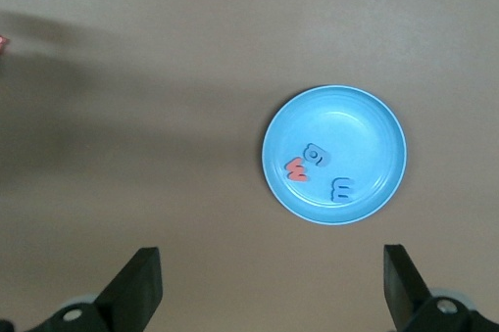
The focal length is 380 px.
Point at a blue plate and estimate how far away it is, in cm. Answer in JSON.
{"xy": [333, 155], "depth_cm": 53.9}
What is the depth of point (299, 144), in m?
0.54
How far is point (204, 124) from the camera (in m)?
0.54
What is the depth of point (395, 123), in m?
0.52
